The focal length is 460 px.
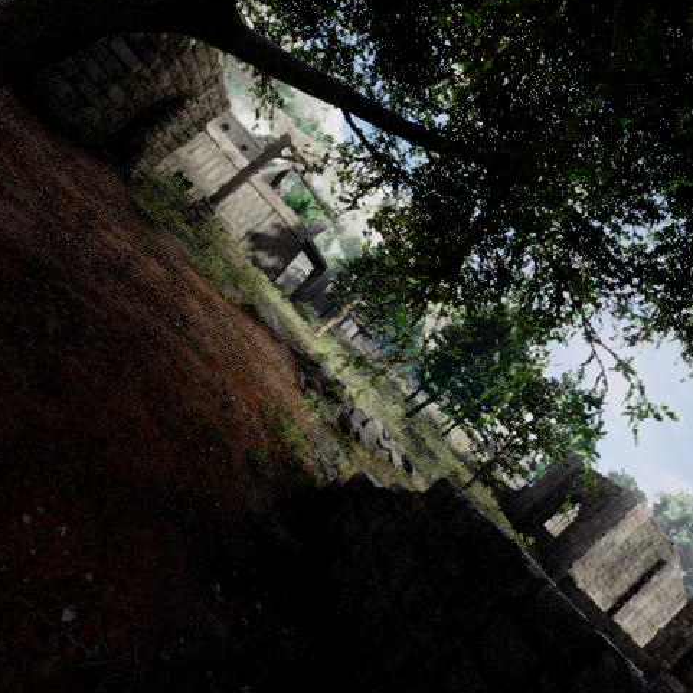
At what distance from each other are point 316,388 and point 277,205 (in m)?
18.4

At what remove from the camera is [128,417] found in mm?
5297

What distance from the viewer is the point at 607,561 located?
25.8m

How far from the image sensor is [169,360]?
7069 mm

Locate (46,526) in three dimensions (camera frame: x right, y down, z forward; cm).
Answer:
(-229, 138, 360)

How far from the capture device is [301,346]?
16.5 metres

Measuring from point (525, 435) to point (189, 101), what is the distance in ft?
64.2

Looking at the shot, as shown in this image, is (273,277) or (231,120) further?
(231,120)

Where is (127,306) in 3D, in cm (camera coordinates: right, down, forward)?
(-340, -63, 729)

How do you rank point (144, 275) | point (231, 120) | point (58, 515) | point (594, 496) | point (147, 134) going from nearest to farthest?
point (58, 515) < point (144, 275) < point (147, 134) < point (594, 496) < point (231, 120)

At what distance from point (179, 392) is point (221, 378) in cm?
161

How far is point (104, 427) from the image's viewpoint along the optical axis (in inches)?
192

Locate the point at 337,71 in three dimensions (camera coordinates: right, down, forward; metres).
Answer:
(-0.13, -4.28, 7.20)

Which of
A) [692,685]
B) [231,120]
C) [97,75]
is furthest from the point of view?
[231,120]

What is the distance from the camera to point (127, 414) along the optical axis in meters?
5.32

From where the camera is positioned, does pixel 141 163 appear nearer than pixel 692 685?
Yes

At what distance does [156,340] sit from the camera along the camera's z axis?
7.21 m

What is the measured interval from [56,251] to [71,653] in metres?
5.58

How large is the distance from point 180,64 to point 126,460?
11.8 metres

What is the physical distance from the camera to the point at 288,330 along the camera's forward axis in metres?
16.0

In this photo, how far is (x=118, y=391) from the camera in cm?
547

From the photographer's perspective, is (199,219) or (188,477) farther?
(199,219)

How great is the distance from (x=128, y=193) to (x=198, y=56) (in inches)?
172
